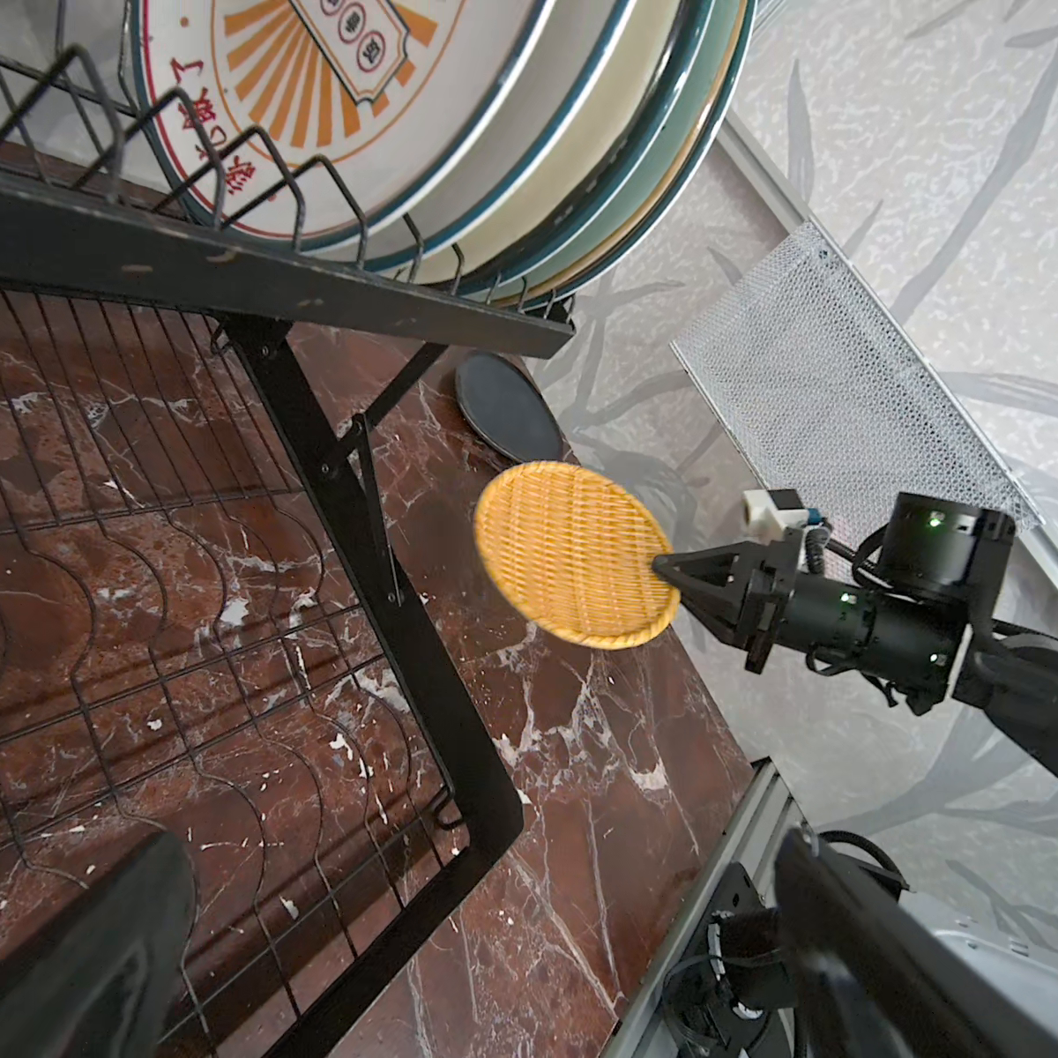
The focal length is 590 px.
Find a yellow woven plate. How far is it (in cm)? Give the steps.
Pixel: (569, 541)
Edge pixels: (483, 492), (671, 617)
Span in the image = sqrt((671 - 483)**2 + (617 - 492)**2) = 226 px
Actual span ~ 18.0 cm
Distance from the camera = focal length * actual span / span in the image = 590 * 18.0 / 226 = 47.0 cm
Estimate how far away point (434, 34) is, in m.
0.180
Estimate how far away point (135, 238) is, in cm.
11.9
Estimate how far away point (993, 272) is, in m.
0.607
